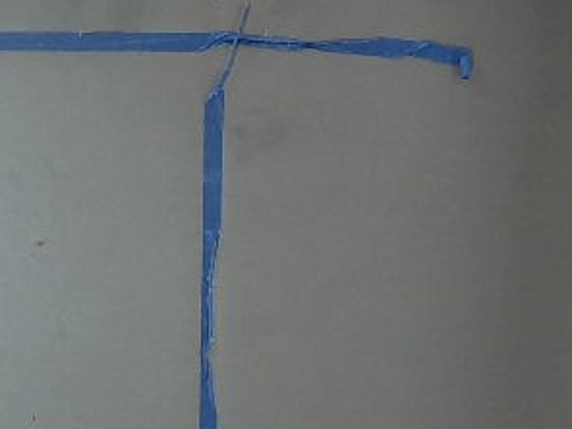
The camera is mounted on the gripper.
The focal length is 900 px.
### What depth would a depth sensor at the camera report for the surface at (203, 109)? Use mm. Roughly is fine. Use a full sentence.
The camera is separated from the surface at (203, 109) by 467 millimeters.

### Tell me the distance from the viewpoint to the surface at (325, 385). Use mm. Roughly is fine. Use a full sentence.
Relative to the camera, the surface at (325, 385) sits at a depth of 511 millimeters.

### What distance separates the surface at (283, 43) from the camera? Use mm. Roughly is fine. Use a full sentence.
The range from the camera to the surface at (283, 43) is 463 millimeters.

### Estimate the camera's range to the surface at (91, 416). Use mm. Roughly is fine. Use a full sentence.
Relative to the camera, the surface at (91, 416) sits at a depth of 503 millimeters.

